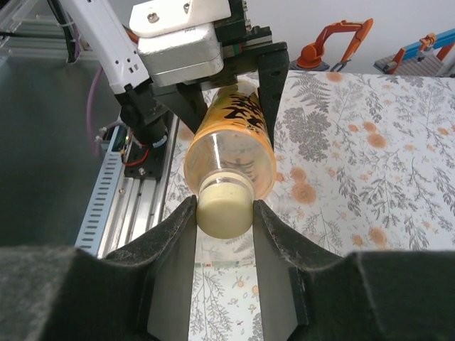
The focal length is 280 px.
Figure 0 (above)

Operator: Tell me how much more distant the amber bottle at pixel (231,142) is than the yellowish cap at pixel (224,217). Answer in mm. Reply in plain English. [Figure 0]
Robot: Roughly 25 mm.
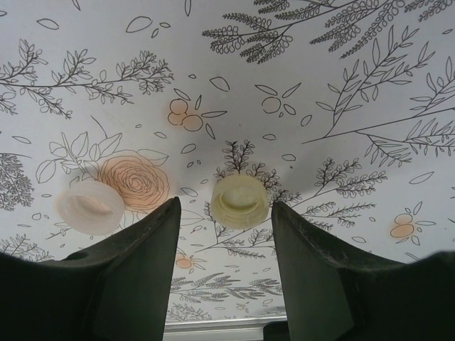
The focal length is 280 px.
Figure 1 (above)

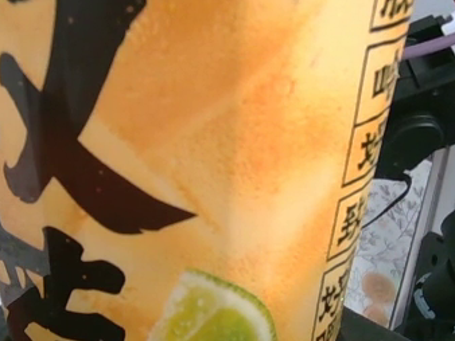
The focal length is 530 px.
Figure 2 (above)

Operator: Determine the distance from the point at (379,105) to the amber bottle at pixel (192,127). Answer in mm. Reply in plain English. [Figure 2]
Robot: I get 25 mm.
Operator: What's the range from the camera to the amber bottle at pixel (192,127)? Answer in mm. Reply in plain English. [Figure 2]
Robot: The camera is 58 mm from the amber bottle at pixel (192,127).
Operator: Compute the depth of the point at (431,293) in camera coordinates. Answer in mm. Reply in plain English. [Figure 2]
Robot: Roughly 558 mm from the viewpoint.
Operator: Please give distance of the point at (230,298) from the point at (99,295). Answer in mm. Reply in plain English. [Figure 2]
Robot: approx 17 mm
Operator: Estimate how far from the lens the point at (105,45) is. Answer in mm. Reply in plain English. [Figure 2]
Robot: Looks like 55 mm.
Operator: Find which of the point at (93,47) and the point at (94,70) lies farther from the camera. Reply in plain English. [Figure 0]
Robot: Probably the point at (94,70).
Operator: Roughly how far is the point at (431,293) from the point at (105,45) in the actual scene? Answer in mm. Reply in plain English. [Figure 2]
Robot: Straight line: 568 mm.
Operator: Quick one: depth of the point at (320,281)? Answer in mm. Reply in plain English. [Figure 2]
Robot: Around 75 mm.
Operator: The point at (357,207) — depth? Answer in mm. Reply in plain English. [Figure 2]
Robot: Maybe 75 mm.
